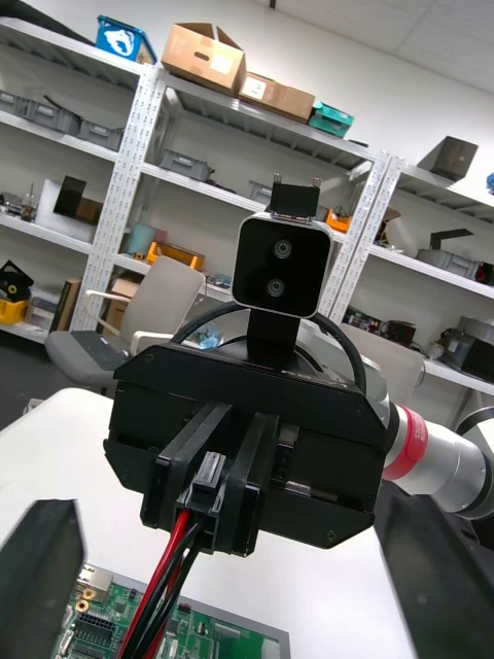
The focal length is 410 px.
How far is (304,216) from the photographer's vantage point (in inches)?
7.57

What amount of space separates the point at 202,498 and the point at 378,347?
5.992ft

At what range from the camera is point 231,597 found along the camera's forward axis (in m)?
0.529

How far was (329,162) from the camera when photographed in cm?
263.0

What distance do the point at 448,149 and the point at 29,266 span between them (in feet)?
8.859

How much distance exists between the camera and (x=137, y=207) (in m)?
2.570

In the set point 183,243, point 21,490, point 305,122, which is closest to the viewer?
point 21,490

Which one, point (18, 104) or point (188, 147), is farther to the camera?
point (188, 147)

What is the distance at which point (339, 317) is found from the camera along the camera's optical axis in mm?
2458

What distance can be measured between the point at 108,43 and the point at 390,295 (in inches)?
90.22

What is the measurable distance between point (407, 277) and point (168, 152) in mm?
1755

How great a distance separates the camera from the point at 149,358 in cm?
18.0

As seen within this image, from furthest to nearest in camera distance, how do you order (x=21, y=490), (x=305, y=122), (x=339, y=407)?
(x=305, y=122), (x=21, y=490), (x=339, y=407)

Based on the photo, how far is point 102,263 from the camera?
2422 mm

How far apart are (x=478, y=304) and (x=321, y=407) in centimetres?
308.4

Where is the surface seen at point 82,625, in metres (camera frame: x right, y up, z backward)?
(-0.114, -0.212, -0.284)

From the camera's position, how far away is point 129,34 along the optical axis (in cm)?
214.2

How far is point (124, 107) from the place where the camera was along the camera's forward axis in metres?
2.633

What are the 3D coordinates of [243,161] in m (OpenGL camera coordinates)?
(-0.001, 1.117, -2.691)

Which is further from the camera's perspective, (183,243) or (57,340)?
(183,243)

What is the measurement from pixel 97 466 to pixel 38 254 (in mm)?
2452

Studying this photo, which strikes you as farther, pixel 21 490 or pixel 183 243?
pixel 183 243

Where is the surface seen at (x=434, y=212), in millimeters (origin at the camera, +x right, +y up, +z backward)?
(1260, 762, -2644)
